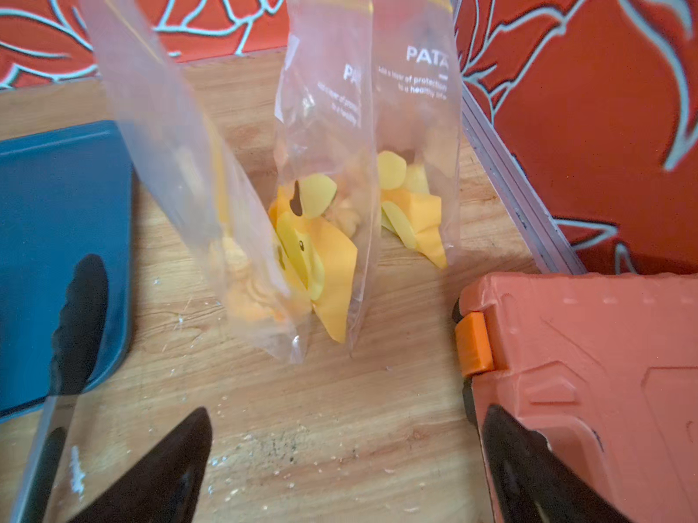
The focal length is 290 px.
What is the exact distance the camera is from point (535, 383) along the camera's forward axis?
6.62 inches

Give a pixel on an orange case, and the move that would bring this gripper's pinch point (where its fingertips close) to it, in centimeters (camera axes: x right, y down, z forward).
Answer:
[642,384], offset (16.8, 1.7, 7.3)

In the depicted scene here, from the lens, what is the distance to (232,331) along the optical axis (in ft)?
0.779

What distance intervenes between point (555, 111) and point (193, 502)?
40.2 centimetres

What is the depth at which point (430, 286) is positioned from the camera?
0.829 feet

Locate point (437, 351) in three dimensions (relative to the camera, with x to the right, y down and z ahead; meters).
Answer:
(0.069, 0.065, 0.231)

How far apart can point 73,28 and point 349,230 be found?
0.469m

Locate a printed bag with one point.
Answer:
(411, 114)

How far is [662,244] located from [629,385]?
0.475 feet

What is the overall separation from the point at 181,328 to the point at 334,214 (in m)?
0.165

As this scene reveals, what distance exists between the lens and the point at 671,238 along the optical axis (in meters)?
0.234

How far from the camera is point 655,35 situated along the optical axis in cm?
21.4

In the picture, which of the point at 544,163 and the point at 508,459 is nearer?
the point at 508,459

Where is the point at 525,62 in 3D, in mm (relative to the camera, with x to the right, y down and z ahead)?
(201, -211, 330)

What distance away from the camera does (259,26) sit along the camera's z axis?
40.3 centimetres

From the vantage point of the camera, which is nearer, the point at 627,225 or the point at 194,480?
the point at 194,480

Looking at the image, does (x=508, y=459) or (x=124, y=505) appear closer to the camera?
(x=124, y=505)

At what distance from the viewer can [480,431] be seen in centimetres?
17.7

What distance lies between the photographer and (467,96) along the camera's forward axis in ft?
1.392
